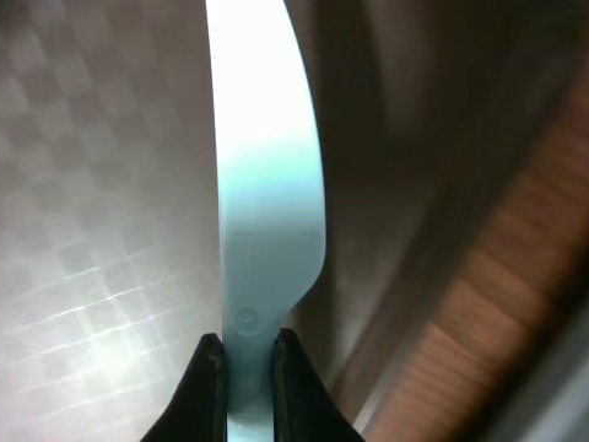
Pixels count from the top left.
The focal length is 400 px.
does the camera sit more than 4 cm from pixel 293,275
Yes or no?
Yes
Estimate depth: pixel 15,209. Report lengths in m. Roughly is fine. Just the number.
0.14
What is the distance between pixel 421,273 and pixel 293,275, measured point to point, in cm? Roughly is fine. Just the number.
8
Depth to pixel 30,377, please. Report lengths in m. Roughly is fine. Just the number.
0.15
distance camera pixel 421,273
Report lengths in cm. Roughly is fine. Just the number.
15
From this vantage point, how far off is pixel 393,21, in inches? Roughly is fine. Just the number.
5
